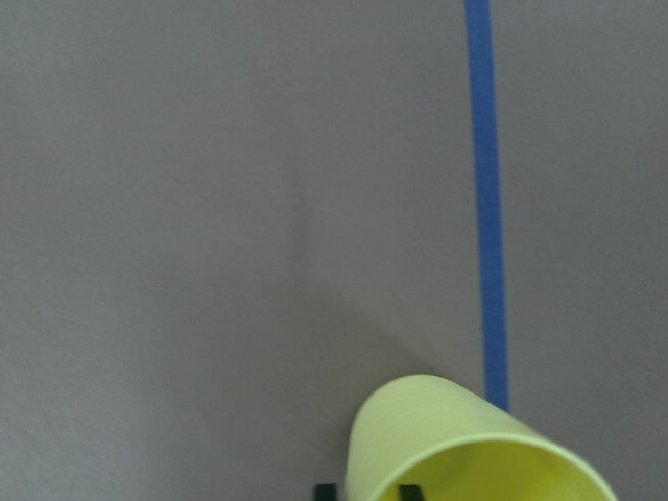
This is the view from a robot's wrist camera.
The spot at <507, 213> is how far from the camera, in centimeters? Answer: 20.2 centimeters.
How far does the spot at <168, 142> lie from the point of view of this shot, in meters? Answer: 0.199 meters.
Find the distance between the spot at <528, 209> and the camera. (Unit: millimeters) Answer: 202 millimeters.
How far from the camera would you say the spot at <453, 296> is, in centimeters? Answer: 20.4 centimeters.
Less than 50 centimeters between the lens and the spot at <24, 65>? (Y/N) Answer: Y.
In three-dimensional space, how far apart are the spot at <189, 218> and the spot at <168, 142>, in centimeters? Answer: 3.2 centimeters.
